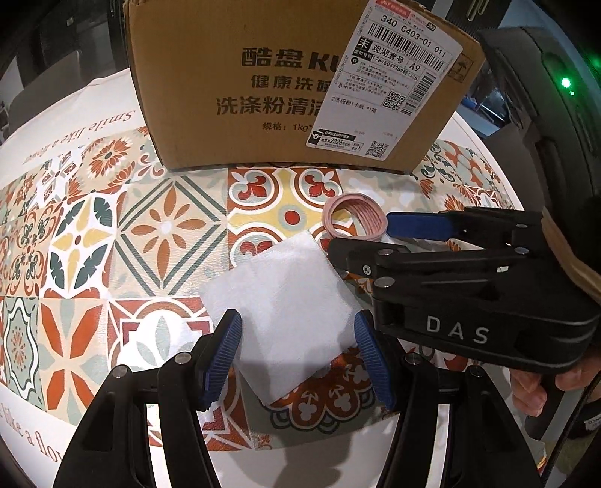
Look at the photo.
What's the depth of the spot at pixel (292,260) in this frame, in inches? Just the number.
5.6
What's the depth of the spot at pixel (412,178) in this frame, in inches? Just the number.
8.1
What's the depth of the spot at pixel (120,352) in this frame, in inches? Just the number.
4.0
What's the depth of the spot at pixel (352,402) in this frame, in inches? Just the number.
4.6
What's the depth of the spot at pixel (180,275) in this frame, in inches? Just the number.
5.1
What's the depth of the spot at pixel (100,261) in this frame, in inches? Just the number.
4.8
